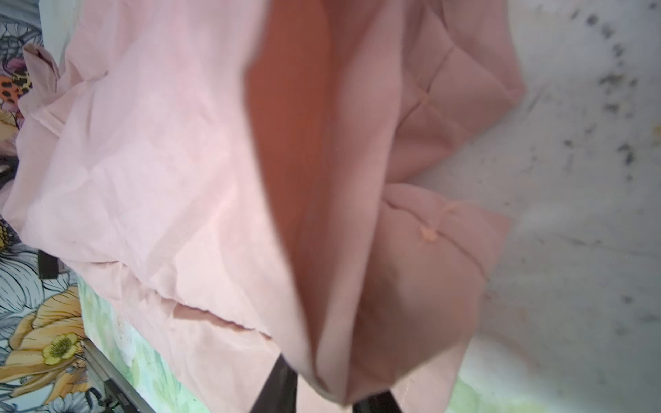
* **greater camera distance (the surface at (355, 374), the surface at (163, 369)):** the surface at (163, 369)
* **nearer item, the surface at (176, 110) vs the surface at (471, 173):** the surface at (176, 110)
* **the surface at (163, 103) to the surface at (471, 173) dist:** 108 mm
